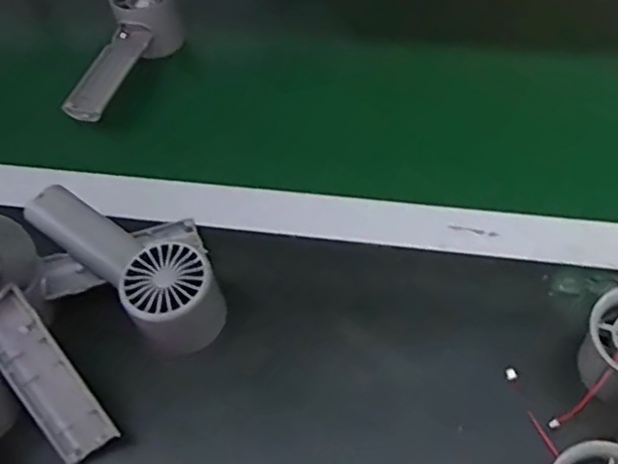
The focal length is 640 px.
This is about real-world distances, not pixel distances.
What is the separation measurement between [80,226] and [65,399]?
0.148 metres

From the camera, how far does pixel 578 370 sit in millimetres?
384

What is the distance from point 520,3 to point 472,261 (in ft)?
1.125

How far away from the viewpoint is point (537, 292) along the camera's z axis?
1.364 feet

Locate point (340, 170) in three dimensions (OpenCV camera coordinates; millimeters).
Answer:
(42, -77, 798)

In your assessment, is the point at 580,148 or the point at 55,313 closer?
the point at 55,313

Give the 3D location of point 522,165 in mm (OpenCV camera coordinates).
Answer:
(245, -76, 714)

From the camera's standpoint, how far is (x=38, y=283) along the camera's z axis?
414mm

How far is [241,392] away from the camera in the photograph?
39.8 centimetres

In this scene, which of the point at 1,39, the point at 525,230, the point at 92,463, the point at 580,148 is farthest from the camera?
the point at 1,39

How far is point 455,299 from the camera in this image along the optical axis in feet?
1.354

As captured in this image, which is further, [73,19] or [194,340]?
[73,19]

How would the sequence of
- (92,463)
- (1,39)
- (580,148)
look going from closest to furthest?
(92,463), (580,148), (1,39)

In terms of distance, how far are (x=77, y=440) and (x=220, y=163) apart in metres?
0.473

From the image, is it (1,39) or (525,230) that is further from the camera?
(1,39)

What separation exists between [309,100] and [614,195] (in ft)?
1.223

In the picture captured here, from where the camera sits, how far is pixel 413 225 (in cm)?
45.4

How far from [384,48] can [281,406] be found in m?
0.462

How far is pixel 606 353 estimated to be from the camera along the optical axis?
346 mm

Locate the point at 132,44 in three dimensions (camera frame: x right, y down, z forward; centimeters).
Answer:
(-14.8, -16.0, 55.5)

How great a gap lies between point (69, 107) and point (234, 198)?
0.152m

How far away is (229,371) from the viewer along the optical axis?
0.404 metres

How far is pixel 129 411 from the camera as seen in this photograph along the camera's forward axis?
0.399 meters
